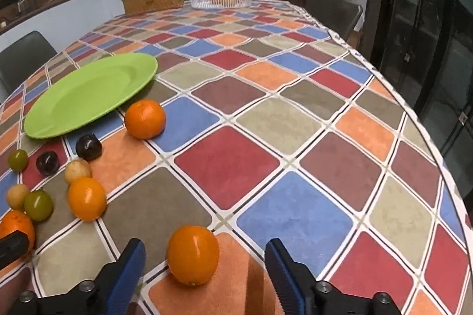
the depth at the green plate? (in cm)
29.5 cm.
Width across the orange at (192, 249), please. (in cm)
2.9 cm.
Checking: how far is the green plate at (99, 87) from the dark fruit at (89, 148)? (in cm)
16.2 cm.
What distance separates the dark fruit at (89, 148) from the camera? (in cm)
19.1 cm.
